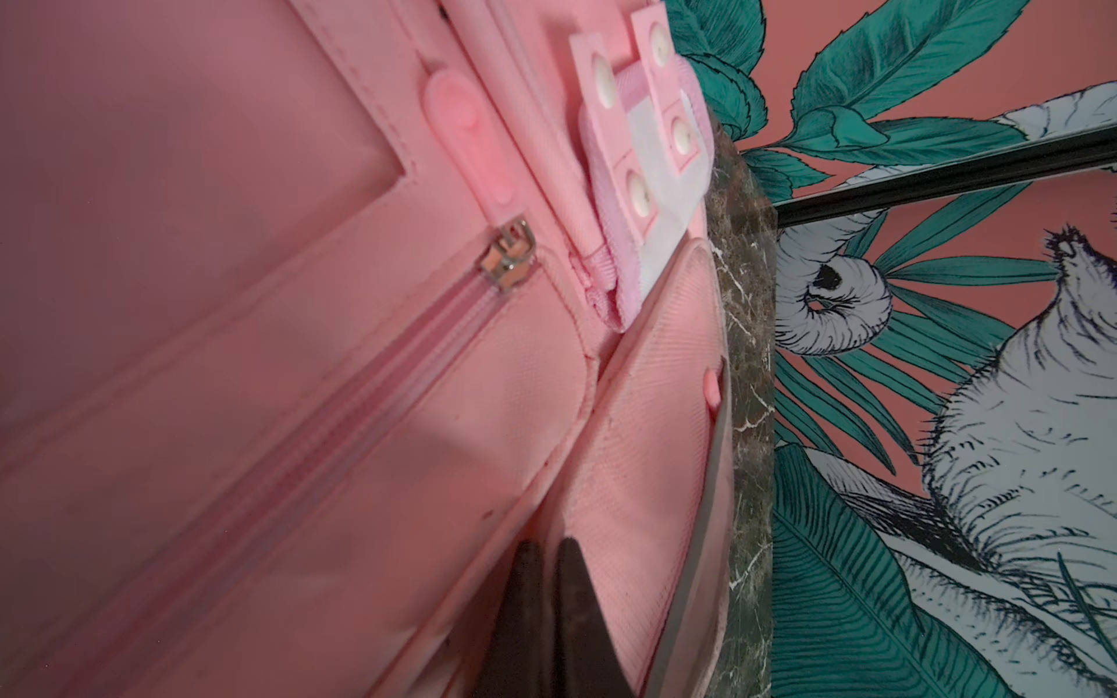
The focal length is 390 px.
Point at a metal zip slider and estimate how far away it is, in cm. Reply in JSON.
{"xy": [509, 257], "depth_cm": 9.4}
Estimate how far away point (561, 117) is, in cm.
10.4
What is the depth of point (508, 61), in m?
0.09
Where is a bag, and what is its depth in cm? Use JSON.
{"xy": [366, 335], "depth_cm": 7.4}
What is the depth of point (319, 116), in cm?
6.6
